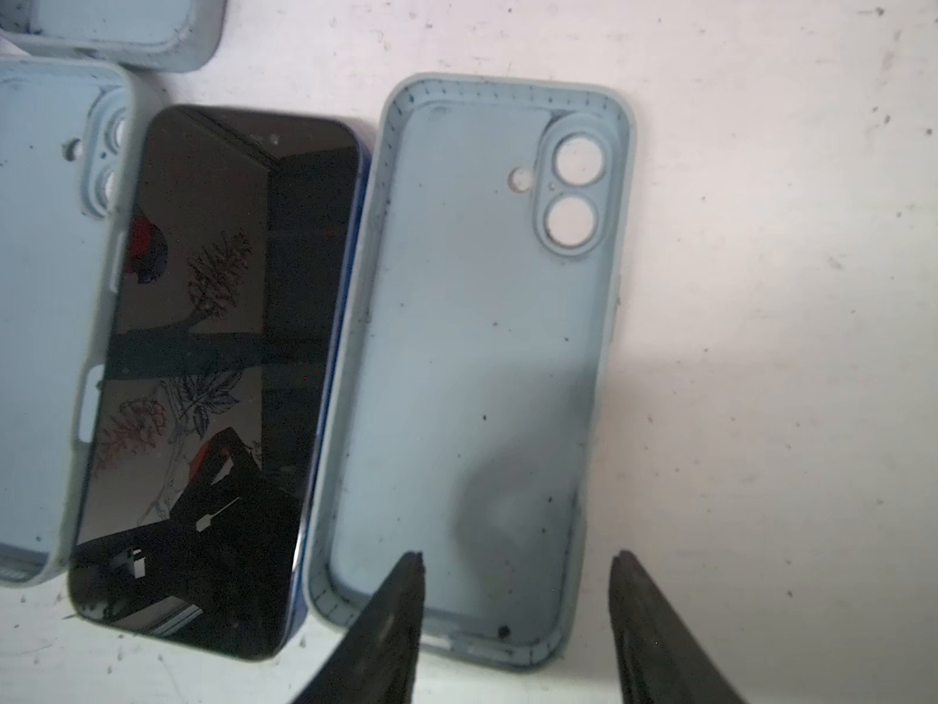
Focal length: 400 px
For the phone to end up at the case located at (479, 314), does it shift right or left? right
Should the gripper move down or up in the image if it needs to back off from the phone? down
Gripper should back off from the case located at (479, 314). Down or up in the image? down
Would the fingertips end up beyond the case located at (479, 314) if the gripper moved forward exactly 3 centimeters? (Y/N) N
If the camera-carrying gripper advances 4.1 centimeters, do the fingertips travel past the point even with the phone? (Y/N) N
